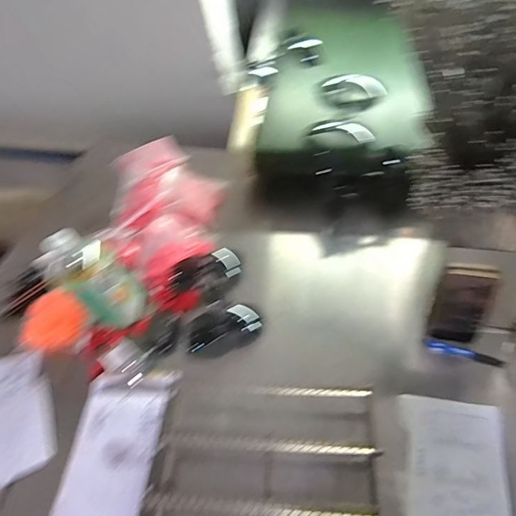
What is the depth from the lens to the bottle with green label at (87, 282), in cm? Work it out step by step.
Edge pixels: (49, 235), (137, 322)
Physical size across the line of sight ~ 20.6 cm
Apparent size = sqrt((137 - 49)**2 + (322 - 235)**2) = 124 px
Focal length ~ 400 px
Depth = focal length * physical size / apparent size = 400 * 20.6 / 124 = 66.5 cm
